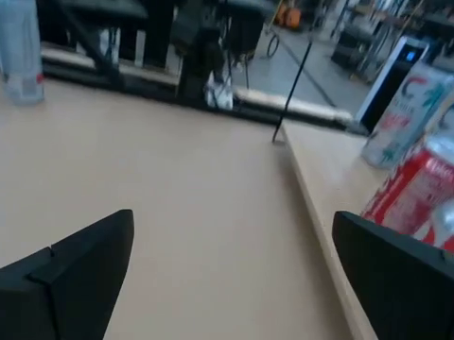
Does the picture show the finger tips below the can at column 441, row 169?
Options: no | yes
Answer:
yes
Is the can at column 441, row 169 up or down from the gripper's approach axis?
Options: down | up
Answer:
down
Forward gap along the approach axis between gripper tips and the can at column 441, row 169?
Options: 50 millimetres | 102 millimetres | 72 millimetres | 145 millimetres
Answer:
145 millimetres
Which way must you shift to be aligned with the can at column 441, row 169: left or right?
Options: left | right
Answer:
right
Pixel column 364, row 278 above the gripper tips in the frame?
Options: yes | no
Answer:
no
